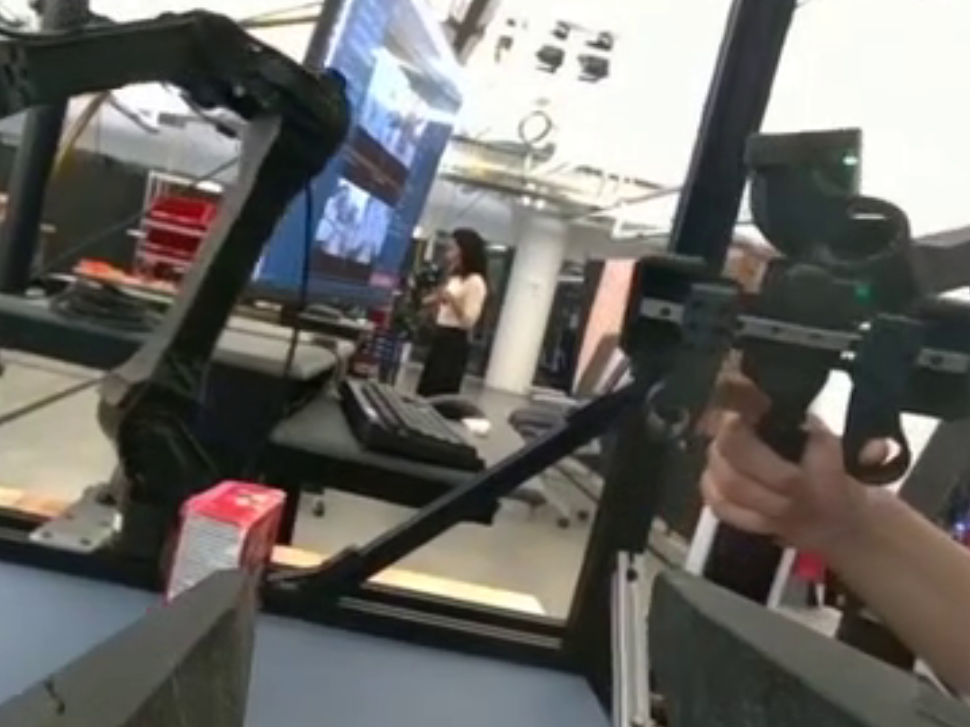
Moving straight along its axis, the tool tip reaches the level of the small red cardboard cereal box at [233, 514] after 35 cm.
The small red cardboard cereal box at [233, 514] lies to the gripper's left.
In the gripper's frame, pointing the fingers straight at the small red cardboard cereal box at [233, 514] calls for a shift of 9 cm to the left and 14 cm down.
